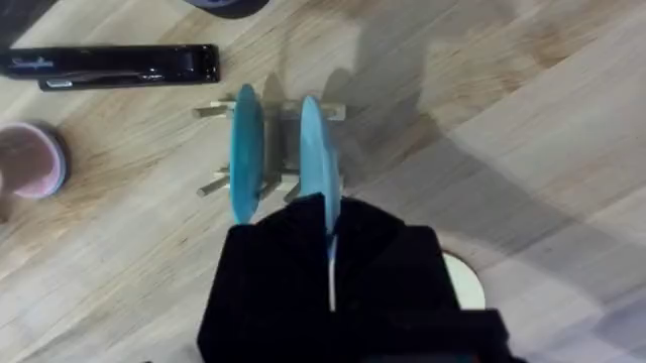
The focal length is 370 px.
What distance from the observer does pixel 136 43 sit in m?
0.354

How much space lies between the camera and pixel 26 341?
448 millimetres

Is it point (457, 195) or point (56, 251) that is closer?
point (457, 195)

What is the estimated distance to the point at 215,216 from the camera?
38.4cm

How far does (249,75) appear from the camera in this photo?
0.348m

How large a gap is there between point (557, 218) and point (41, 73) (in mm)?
474

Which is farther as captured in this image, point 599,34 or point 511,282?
point 511,282

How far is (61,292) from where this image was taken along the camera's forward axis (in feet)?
1.402

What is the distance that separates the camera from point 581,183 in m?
0.334

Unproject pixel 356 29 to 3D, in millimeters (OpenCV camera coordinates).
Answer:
(26, -130, 328)

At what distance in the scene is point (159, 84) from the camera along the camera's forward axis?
1.155 ft

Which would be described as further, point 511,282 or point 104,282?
point 104,282

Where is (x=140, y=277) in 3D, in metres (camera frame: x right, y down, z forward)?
(-0.207, 0.114, 0.411)

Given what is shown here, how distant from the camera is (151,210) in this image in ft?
1.282

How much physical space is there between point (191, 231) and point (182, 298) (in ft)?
0.271

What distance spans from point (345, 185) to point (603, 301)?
0.273 m

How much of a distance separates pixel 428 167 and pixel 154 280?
0.318m
